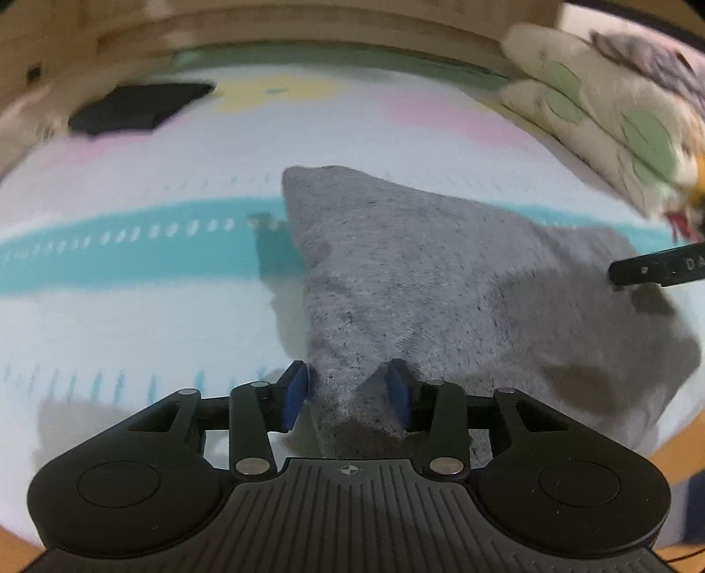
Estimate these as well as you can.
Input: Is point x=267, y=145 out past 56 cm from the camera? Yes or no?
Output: no
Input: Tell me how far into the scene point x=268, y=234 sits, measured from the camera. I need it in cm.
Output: approximately 26.0 cm
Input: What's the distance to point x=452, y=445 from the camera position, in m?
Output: approximately 0.069 m
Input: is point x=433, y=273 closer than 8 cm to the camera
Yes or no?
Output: no
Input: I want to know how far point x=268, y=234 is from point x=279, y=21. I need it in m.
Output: approximately 1.170 m
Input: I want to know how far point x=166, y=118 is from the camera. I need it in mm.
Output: approximately 442 mm
